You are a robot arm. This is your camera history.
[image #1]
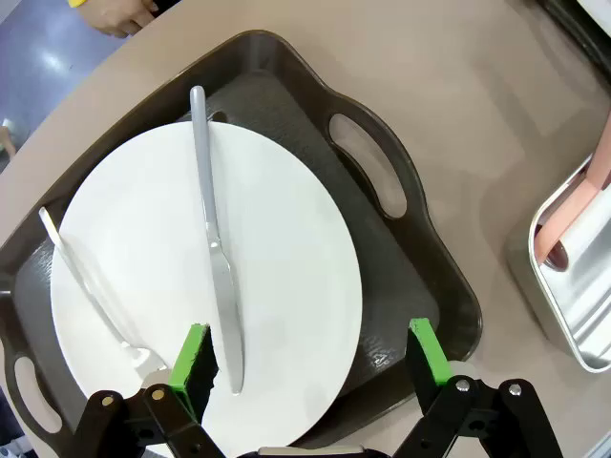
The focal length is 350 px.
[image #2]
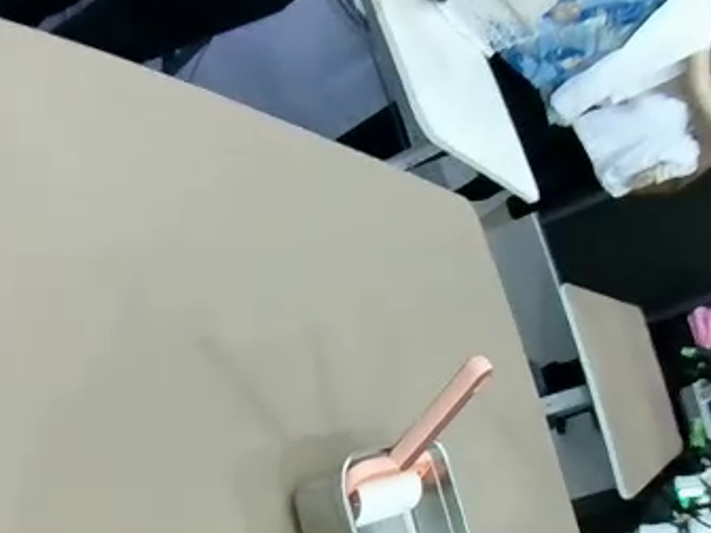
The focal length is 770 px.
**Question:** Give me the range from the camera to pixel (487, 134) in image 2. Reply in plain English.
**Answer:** Pixel (487, 134) in image 2 has a depth from the camera of 149.2 centimeters.

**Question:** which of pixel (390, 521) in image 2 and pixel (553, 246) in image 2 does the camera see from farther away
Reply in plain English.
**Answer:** Of pixel (390, 521) in image 2 and pixel (553, 246) in image 2, the more distant from the viewpoint is pixel (553, 246) in image 2.

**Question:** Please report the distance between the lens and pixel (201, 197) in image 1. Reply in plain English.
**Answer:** The distance between the lens and pixel (201, 197) in image 1 is 23.8 centimeters.

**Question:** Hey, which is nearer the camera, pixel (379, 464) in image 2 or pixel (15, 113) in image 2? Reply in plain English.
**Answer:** Of pixel (379, 464) in image 2 and pixel (15, 113) in image 2, the one in front from the camera's view is pixel (15, 113) in image 2.

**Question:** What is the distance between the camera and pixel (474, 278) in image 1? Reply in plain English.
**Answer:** The estimated depth of pixel (474, 278) in image 1 from the camera is 22.7 centimeters.

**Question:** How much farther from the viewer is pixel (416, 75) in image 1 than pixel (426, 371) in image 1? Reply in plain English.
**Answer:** From the viewpoint, pixel (416, 75) in image 1 is farther than pixel (426, 371) in image 1 by approximately 14.0 centimeters.

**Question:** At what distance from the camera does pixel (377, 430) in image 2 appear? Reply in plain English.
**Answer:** In camera coordinates, pixel (377, 430) in image 2 has a depth of 69.5 centimeters.

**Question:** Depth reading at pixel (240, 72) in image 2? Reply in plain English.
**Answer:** In camera coordinates, pixel (240, 72) in image 2 has a depth of 239.2 centimeters.

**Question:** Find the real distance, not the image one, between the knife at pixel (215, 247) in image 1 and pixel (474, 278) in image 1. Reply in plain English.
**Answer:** Measured point to point, the knife at pixel (215, 247) in image 1 and pixel (474, 278) in image 1 are 18.6 centimeters apart.

